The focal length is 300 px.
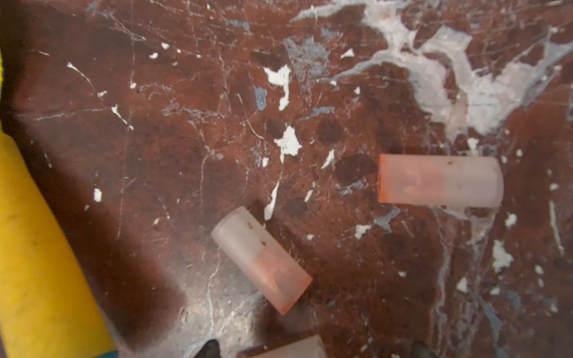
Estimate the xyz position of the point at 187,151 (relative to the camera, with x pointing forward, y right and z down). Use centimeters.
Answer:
(12.6, -3.9, -1.0)

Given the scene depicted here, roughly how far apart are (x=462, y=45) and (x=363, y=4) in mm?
39

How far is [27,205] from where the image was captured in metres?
0.121

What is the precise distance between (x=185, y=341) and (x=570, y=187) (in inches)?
5.73

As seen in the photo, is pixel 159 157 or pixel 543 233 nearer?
pixel 543 233

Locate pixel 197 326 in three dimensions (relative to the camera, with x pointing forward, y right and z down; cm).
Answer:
(12.0, -3.3, 5.3)

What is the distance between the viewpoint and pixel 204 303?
12.0cm

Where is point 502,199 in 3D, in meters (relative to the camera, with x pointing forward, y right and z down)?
(0.098, 0.073, 0.007)

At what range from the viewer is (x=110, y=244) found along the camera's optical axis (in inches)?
5.16

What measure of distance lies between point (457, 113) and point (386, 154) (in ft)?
0.098

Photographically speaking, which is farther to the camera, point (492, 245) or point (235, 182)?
point (235, 182)

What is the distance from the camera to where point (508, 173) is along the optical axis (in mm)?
98

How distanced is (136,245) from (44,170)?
2.12 inches

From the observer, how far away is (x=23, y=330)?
99mm

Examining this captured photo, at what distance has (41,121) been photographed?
0.143m

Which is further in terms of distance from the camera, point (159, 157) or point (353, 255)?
point (159, 157)

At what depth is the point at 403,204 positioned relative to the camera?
0.105 metres

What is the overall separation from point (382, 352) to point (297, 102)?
0.294 feet

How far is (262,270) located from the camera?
0.331ft

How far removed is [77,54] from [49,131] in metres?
0.034

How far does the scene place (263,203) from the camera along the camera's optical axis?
0.117 m
